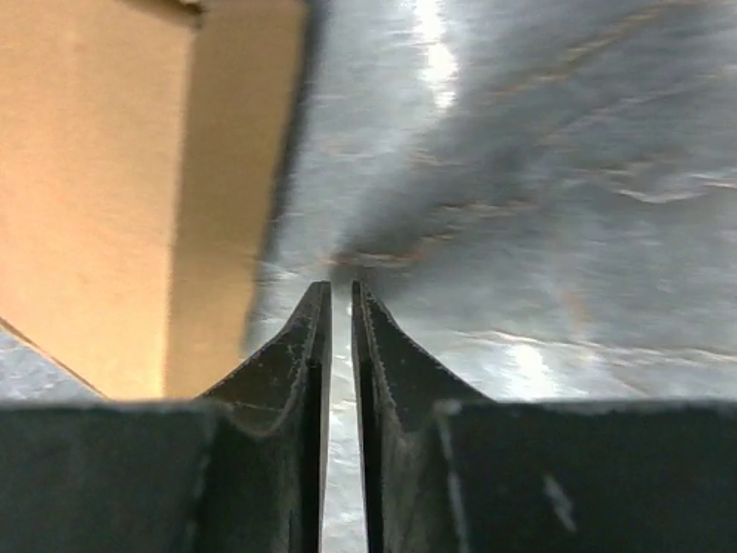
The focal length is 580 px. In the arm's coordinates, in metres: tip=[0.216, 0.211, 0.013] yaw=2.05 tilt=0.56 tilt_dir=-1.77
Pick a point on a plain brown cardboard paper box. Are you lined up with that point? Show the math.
Plain brown cardboard paper box: at (106, 61)
Where the gripper would land: (347, 287)
Offset right in the image: about -0.031 m
Offset up in the image: about 0.064 m
Image right, in the arm's axes = (cos(yaw), sin(yaw)) = (cos(2.05), sin(2.05)) = (-0.461, 0.887)
Image up, in the arm's axes = (-sin(yaw), cos(yaw)) = (-0.887, -0.461)
Move = offset right * image right + offset up * image up = -0.031 * (-0.461, 0.887) + 0.064 * (-0.887, -0.461) = (-0.042, -0.057) m
New position = tip + move = (0.216, 0.211) + (-0.042, -0.057) = (0.174, 0.154) m
Length of the move = sqrt((-0.042)^2 + (-0.057)^2) = 0.071 m
Lined up (within 0.02 m)? 0.071 >= 0.02, so no
